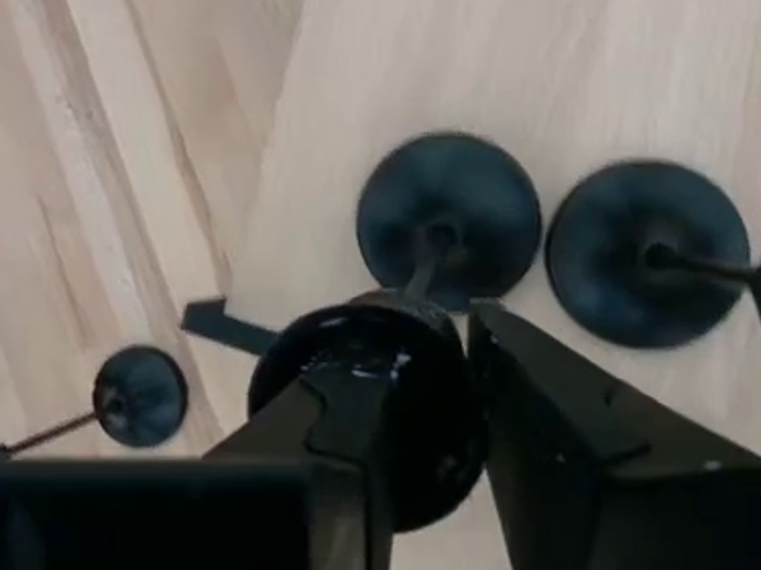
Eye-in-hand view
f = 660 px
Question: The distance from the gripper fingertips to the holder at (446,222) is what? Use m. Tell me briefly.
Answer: 0.133 metres in a straight line.

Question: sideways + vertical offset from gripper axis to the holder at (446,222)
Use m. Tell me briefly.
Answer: It's 0.017 metres to the right and 0.032 metres down.

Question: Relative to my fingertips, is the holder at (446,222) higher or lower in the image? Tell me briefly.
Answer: The holder at (446,222) is higher in the image.

